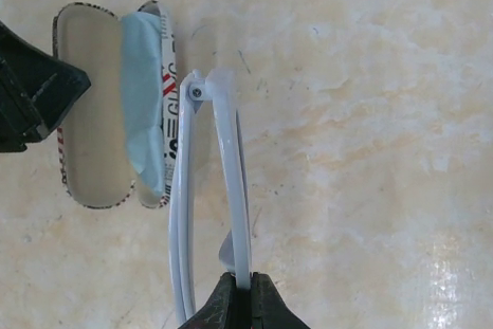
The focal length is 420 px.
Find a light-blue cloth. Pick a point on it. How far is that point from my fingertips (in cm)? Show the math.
Where the fingertips would meet: at (249, 280), depth ≈ 14.9 cm
Light-blue cloth: at (141, 28), depth ≈ 31.3 cm
Forward = object depth - fingertip depth = 31.3 - 14.9 = 16.4 cm
Right of the fingertips ≈ -8.7 cm
Down from the fingertips ≈ -16.9 cm
Straight-line distance = √(forward² + right² + down²) = √(16.4² + (-8.7)² + (-16.9)²) = 25.1 cm
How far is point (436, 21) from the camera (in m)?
0.328
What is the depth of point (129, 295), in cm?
38.2
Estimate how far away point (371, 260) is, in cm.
33.4
